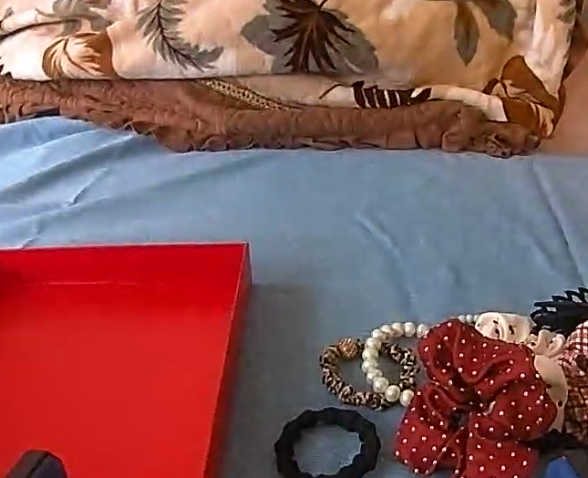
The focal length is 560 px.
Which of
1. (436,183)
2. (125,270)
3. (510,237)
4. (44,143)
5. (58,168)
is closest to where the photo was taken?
(125,270)

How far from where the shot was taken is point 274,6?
1.869 ft

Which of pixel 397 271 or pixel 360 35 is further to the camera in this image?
pixel 360 35

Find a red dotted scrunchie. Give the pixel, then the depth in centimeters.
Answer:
(471, 410), 26.3 centimeters

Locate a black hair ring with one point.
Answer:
(328,441)

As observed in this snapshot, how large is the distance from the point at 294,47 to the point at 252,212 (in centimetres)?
19.3

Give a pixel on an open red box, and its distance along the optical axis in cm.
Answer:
(57, 382), 32.7 cm

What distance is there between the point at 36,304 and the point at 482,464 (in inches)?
13.31

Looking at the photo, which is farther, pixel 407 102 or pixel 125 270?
pixel 407 102

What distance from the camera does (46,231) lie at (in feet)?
1.648

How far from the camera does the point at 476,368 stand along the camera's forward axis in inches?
10.01

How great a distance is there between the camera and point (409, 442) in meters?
0.270

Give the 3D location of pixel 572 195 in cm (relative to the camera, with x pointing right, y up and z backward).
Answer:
(28.0, 4.9, -51.6)

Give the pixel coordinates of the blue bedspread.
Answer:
[403, 246]

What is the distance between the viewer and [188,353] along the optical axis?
349mm

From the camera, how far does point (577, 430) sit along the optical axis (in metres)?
0.264

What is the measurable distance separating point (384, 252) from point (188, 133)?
13.13 inches

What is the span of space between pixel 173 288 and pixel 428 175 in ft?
0.961

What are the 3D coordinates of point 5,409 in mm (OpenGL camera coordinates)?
(-182, -103, -307)

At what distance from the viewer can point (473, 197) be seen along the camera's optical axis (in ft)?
1.706

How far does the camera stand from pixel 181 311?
0.386 metres

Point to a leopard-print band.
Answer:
(358, 378)
